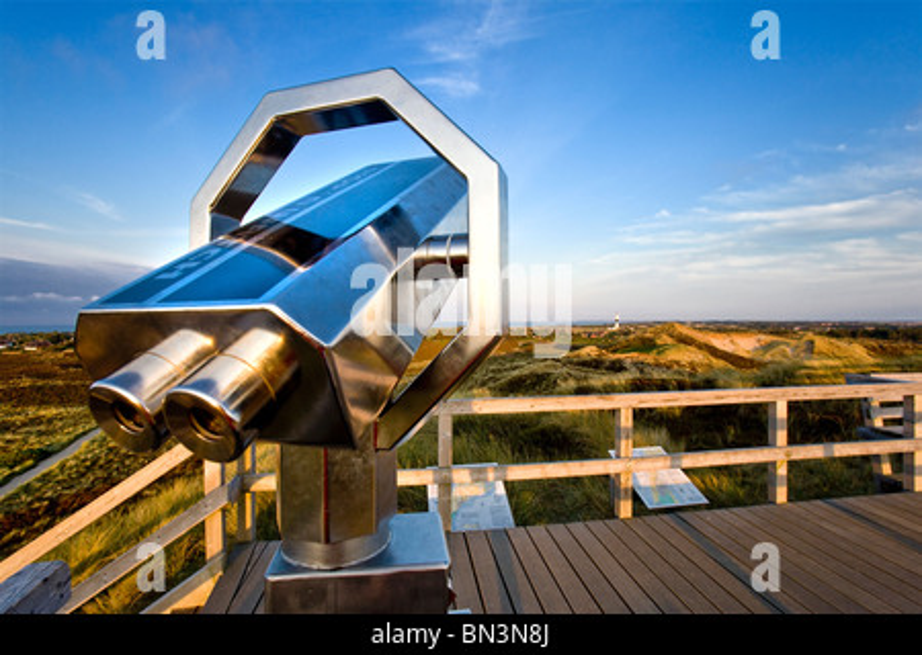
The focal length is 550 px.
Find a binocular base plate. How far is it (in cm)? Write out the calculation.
Pixel: (371, 578)
Endpoints: (267, 600), (449, 561)
Size in the image = sqrt((449 - 267)^2 + (600 - 561)^2) = 186 px
Real size ≈ 25.1 cm
Depth = focal length * real size / size in the image = 550 * 25.1 / 186 = 74.2 cm
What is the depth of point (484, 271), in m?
0.719
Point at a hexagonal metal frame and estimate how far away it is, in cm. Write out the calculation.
Pixel: (429, 127)
Endpoints: (273, 95), (494, 344)
Size in the image = sqrt((494 - 273)^2 + (344 - 95)^2) = 333 px
Real size ≈ 47.3 cm
Depth = focal length * real size / size in the image = 550 * 47.3 / 333 = 78.1 cm
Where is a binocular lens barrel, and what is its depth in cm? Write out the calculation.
Pixel: (228, 396)
Endpoints: (185, 445), (283, 338)
Size in the image = sqrt((283 - 185)^2 + (445 - 338)^2) = 145 px
Real size ≈ 14.1 cm
Depth = focal length * real size / size in the image = 550 * 14.1 / 145 = 53.5 cm
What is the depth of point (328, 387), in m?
0.586
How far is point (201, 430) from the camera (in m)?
0.549
